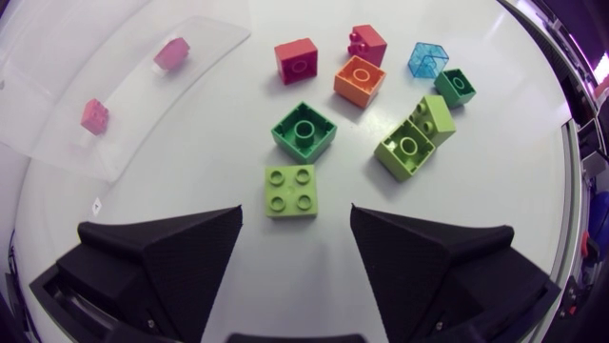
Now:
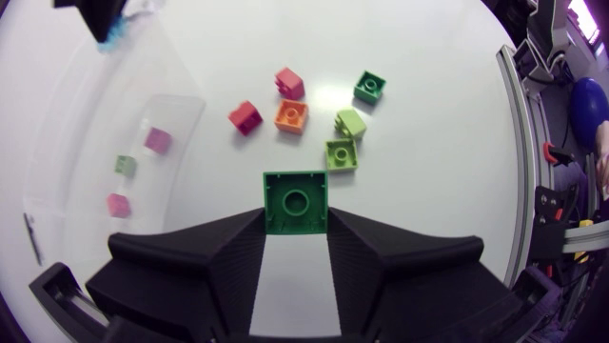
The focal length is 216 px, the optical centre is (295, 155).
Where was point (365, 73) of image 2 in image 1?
[457, 70]
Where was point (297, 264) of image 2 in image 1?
[290, 289]
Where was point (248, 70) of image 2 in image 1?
[316, 20]
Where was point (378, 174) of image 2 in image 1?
[443, 200]
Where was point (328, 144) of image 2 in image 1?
[400, 132]
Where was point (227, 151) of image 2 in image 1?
[255, 96]
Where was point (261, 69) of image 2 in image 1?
[332, 24]
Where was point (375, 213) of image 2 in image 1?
hidden
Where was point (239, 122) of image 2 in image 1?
[288, 58]
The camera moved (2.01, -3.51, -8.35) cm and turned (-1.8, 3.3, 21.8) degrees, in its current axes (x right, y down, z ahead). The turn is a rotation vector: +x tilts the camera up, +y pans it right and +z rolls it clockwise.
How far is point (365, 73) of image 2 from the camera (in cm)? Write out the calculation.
Same point in image 1: (457, 70)
Lens distortion: too large to triangulate
Depth: about 24.8 cm
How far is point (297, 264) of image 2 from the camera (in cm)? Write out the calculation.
Same point in image 1: (290, 289)
Lens distortion: too large to triangulate
Depth: about 21.2 cm
